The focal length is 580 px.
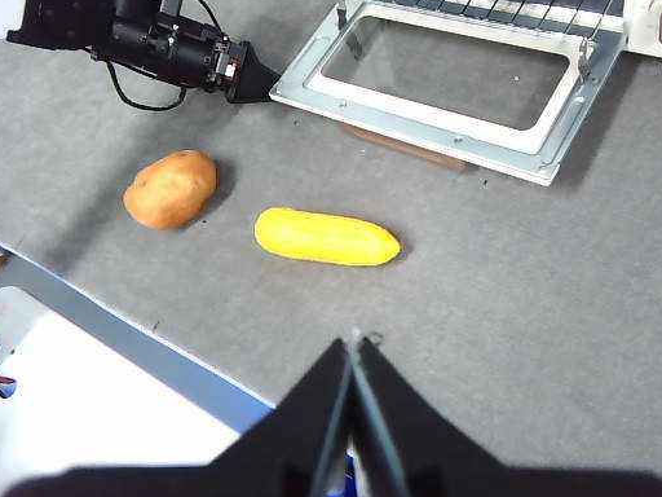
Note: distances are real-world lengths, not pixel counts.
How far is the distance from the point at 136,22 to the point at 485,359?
400mm

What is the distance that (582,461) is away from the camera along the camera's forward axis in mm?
398

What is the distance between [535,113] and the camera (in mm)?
530

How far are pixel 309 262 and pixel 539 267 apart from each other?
0.201m

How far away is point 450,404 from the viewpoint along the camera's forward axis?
44.2 cm

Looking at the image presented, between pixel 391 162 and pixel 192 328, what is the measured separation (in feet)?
0.796

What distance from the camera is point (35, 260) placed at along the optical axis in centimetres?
64.0

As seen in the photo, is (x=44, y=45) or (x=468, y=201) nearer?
(x=44, y=45)

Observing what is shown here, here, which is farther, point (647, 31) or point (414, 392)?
point (647, 31)

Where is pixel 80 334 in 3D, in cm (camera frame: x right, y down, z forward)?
(-24.4, 8.4, 58.4)

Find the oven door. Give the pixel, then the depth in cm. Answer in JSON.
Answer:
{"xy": [449, 87], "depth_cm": 57.6}

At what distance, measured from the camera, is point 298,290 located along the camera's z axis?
1.726 ft

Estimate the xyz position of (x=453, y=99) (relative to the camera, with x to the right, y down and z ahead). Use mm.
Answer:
(120, -147, 568)

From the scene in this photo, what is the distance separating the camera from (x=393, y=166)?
55.4cm

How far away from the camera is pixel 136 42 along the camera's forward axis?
0.504m

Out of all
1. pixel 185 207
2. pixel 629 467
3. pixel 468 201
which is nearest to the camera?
pixel 629 467

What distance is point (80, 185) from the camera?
2.200 feet

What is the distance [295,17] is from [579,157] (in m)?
0.375
